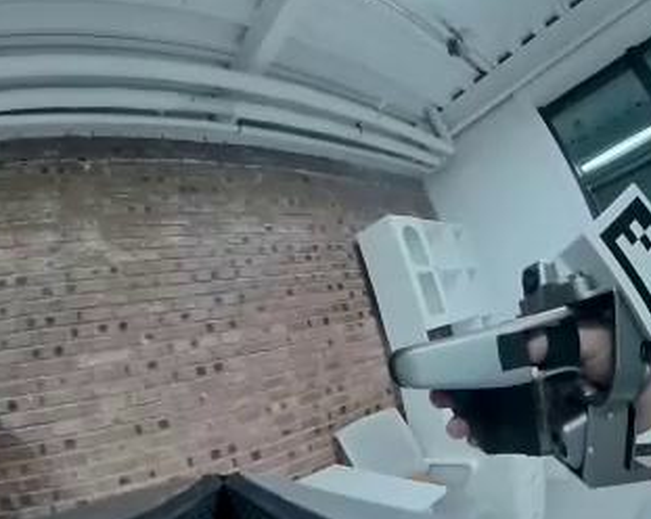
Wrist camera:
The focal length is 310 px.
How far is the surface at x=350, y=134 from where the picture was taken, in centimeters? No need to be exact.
215 centimeters
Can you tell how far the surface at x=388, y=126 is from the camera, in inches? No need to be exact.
86 inches
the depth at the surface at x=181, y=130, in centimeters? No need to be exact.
159 centimeters
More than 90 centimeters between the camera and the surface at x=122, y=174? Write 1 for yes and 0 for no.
1
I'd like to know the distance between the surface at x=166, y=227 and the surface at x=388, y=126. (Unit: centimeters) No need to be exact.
160 centimeters
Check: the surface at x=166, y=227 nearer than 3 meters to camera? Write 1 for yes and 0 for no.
1
